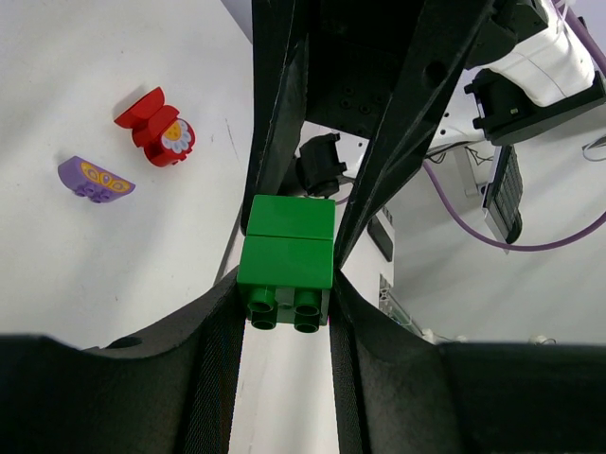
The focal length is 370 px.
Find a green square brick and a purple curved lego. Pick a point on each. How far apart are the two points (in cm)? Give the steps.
Green square brick: at (301, 218), depth ≈ 13.7 cm
Purple curved lego: at (91, 182), depth ≈ 34.6 cm
Gap in the image plane ≈ 20.2 cm
Depth gap = 34.6 - 13.7 = 20.9 cm
Total distance = sqrt(gap in the image plane^2 + depth gap^2) = sqrt(20.2^2 + 20.9^2) = 29.1 cm
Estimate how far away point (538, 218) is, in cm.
115.1
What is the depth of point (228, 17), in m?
0.656
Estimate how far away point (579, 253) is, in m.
1.244
